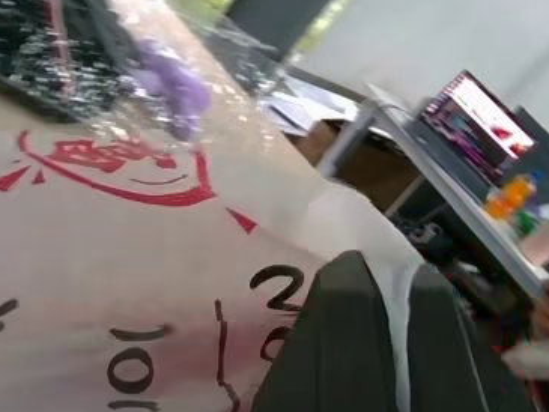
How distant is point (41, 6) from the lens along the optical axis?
39.9 centimetres

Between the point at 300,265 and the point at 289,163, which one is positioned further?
the point at 289,163

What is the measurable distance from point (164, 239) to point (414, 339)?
0.194 ft

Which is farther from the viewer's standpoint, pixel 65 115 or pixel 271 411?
pixel 65 115

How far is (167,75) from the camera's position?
0.476 meters

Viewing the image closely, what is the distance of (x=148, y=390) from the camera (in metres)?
0.094

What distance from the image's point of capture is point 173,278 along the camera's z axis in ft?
0.356

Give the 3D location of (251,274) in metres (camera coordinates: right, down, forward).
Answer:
(-0.004, 0.013, 0.109)

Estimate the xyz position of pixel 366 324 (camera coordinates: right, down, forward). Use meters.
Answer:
(0.012, 0.015, 0.075)

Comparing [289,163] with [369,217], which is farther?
[289,163]

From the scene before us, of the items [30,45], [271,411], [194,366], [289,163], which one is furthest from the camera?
[289,163]

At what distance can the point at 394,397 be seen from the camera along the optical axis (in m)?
0.065

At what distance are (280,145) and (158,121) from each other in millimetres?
215

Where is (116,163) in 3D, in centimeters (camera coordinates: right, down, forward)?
(-3.5, -1.0, 13.7)

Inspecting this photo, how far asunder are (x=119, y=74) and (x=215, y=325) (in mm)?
353

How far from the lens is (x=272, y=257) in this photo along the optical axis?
0.111 meters

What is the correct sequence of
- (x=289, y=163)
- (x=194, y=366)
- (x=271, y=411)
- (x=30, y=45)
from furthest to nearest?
(x=289, y=163)
(x=30, y=45)
(x=194, y=366)
(x=271, y=411)

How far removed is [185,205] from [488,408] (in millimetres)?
77

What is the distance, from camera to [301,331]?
0.243 feet

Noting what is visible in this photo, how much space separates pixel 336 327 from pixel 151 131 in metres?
0.387

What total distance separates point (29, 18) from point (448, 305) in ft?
1.256

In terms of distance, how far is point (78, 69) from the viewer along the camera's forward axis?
40.1 cm

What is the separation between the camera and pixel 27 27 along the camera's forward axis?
38.6cm
